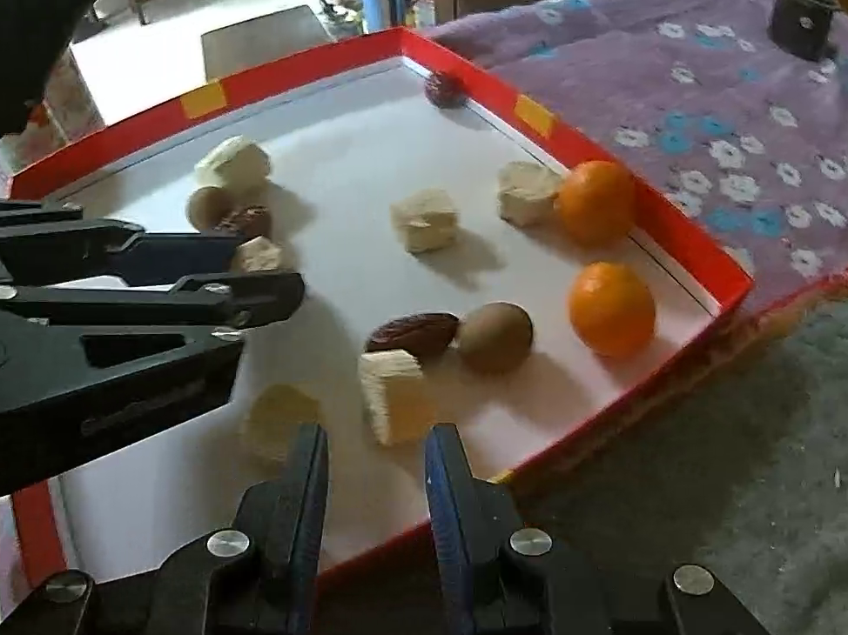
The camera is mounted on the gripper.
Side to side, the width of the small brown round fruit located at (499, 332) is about 2.6 cm.
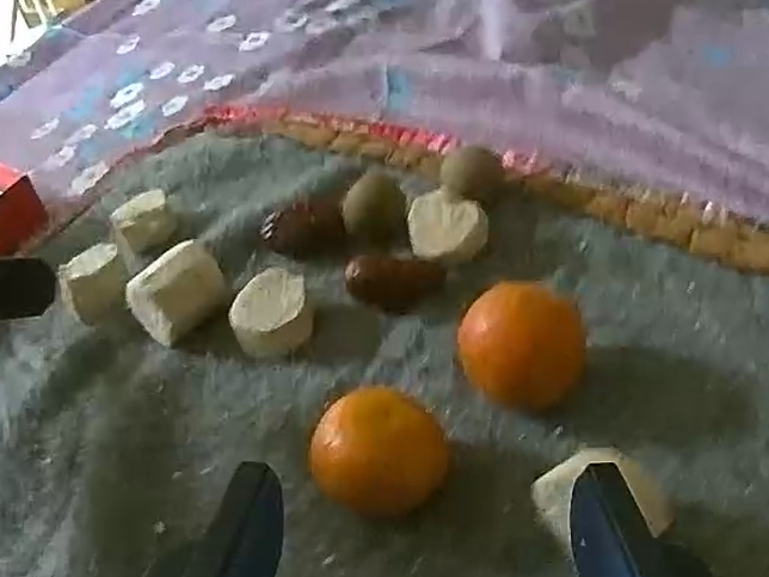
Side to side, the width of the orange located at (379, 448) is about 3.4 cm.
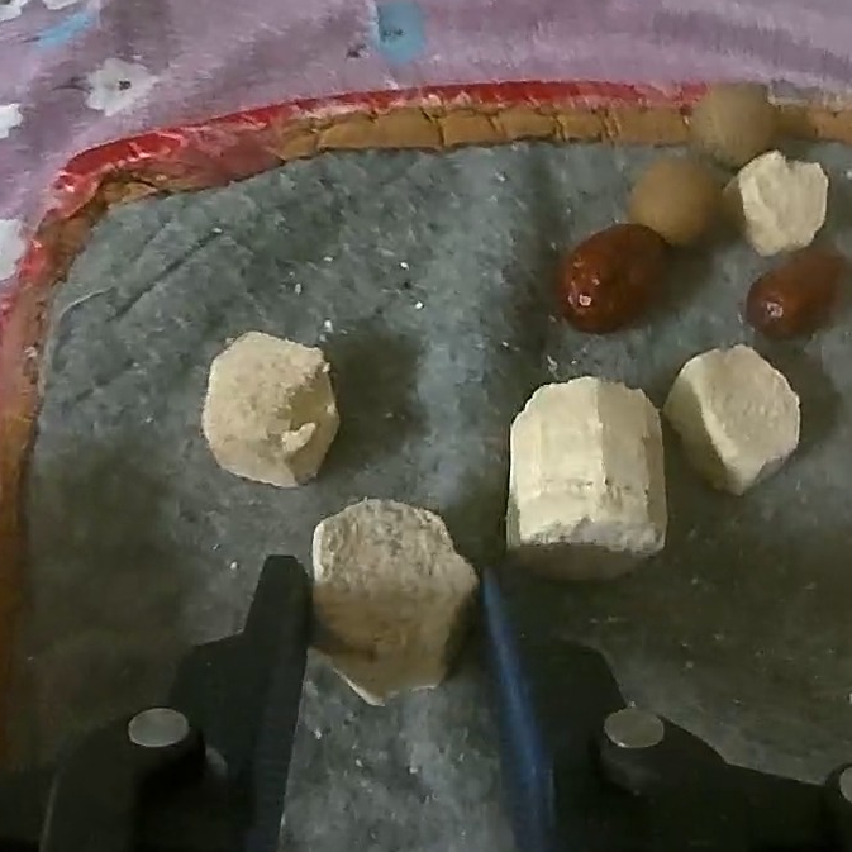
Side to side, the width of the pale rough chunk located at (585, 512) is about 2.6 cm.
